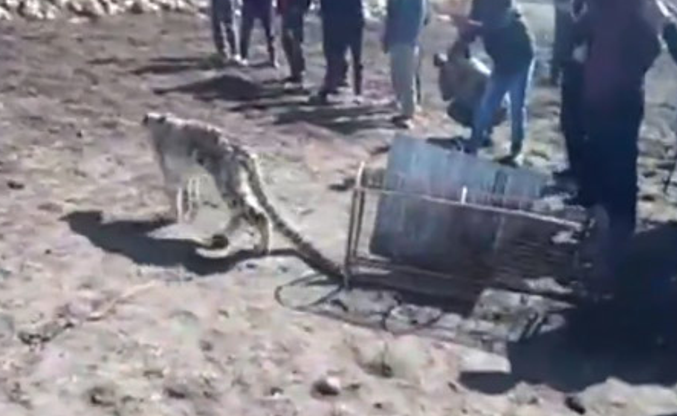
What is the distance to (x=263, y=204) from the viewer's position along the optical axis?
26.6 ft

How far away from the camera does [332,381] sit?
5.99 m

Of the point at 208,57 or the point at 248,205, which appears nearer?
the point at 248,205

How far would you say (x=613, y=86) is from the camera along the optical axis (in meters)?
7.07

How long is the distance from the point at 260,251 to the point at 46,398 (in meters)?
2.51

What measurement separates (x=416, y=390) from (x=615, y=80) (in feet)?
7.30

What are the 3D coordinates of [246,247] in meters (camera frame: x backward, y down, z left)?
(-8.10, 0.25, 0.60)

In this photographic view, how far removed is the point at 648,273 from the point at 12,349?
353 cm

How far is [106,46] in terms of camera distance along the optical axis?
16.0 meters

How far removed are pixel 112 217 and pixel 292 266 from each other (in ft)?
5.01

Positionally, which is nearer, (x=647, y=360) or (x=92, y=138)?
(x=647, y=360)

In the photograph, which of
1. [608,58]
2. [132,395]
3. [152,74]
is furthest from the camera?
[152,74]

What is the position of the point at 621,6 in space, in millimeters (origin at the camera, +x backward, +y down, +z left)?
(-6949, -1106, -1554)

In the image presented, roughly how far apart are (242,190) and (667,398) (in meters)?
3.07

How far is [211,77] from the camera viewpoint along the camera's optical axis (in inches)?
561

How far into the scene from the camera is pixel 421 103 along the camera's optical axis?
1332cm

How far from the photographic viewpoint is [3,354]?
20.2 ft

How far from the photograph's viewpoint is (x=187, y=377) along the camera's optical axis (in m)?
6.03

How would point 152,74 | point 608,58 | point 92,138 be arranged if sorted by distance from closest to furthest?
point 608,58
point 92,138
point 152,74

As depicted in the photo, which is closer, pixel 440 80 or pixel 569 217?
pixel 569 217

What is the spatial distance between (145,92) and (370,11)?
8835 millimetres

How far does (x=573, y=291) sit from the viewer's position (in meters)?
7.11

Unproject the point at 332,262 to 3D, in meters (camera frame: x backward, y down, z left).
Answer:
(-7.77, 0.34, 0.04)
